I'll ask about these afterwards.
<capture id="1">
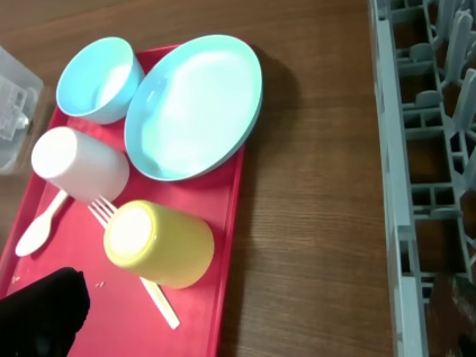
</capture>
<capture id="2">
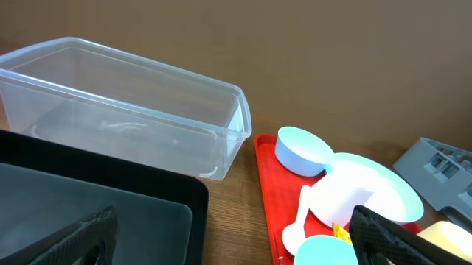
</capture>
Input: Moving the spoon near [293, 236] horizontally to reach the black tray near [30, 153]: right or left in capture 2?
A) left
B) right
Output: A) left
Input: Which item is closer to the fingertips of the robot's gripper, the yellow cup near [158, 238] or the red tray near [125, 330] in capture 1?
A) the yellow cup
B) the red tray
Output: A) the yellow cup
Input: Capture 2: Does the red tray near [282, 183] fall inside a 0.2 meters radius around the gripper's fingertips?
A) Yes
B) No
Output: B) No
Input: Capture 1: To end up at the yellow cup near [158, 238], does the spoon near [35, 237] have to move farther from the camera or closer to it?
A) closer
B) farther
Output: A) closer
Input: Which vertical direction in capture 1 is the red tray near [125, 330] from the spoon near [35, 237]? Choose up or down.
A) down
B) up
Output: A) down
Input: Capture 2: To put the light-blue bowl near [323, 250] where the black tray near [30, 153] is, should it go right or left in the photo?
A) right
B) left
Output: B) left
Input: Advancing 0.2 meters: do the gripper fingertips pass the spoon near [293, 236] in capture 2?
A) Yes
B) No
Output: A) Yes
